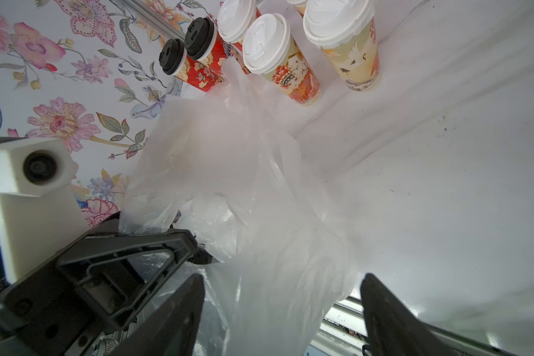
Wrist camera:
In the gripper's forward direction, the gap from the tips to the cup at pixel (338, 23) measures 227 mm.
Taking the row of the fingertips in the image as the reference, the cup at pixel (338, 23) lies above it.
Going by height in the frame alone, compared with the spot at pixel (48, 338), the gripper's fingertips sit higher.
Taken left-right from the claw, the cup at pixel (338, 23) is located 67 mm to the right.
